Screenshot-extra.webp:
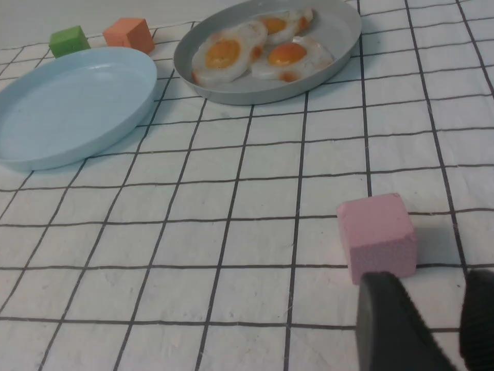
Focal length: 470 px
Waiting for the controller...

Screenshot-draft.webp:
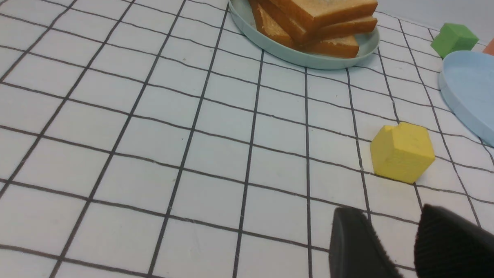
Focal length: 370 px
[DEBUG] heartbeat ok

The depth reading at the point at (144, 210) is 228 millimeters.
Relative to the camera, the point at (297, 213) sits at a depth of 256 millimeters.
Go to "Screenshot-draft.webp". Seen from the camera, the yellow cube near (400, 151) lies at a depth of 283 millimeters.
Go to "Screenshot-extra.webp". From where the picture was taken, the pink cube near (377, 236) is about 244 millimeters away.
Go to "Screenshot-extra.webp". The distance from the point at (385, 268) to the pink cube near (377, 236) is 24 millimeters.
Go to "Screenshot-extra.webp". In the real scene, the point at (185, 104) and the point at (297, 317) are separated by 254 millimeters, point to point.
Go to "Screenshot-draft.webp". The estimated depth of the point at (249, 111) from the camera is 318 millimeters.
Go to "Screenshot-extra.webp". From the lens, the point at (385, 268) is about 256 millimeters away.
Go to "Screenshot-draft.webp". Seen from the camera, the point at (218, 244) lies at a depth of 225 millimeters.
